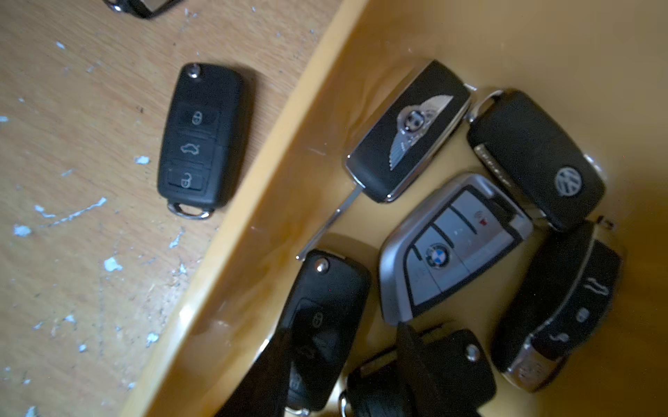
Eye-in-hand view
<question>Suppose the black VW key at <535, 159> and a cup placed at the exact middle of the image trade positions. Which way does the cup travel, right or left?</question>
<answer>right</answer>
<question>The silver BMW key at <452, 249> would vanish from the frame earliest under a pan in which direction, left or right?</question>
<answer>left</answer>
<question>Would sliding the black VW key at <535, 159> leftward in the image start closing the horizontal gap to the car key at <328, 317>?</question>
<answer>yes</answer>
<question>Which of the car key at <328, 317> or the silver BMW key at <452, 249> does not have the other one to its right, from the camera's view?</question>
<answer>the silver BMW key</answer>
